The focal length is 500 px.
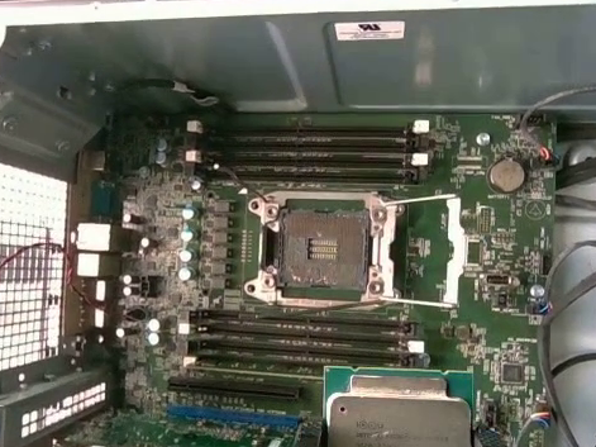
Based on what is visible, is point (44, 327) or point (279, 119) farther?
point (279, 119)

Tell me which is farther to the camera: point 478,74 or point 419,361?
point 419,361

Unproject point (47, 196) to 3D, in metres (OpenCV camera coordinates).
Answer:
(-0.151, -0.016, 0.302)

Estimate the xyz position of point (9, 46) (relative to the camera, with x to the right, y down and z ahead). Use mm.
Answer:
(-126, -77, 221)

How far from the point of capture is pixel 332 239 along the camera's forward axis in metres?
0.326

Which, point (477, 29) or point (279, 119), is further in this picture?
point (279, 119)

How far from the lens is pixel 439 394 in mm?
153

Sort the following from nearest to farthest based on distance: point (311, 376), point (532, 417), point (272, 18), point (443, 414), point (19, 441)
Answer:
point (443, 414), point (272, 18), point (19, 441), point (532, 417), point (311, 376)

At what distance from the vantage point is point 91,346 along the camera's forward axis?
33.8 cm

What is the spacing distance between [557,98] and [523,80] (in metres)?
0.027

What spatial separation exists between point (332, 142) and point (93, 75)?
0.487ft

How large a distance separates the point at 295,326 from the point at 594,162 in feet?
0.707

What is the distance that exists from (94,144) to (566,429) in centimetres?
34.2

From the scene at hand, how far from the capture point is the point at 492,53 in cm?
24.0

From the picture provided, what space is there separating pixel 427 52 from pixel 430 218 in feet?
0.366

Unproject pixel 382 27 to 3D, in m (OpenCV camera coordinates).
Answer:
(0.037, -0.085, 0.222)

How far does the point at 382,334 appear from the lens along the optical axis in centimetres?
31.4

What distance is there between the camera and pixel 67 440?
0.280 m

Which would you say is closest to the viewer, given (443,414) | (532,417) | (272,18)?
(443,414)

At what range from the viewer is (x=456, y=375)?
157 mm

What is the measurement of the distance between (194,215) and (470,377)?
227 mm

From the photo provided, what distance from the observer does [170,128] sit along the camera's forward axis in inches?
13.77

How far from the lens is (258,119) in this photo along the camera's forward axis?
34.5cm
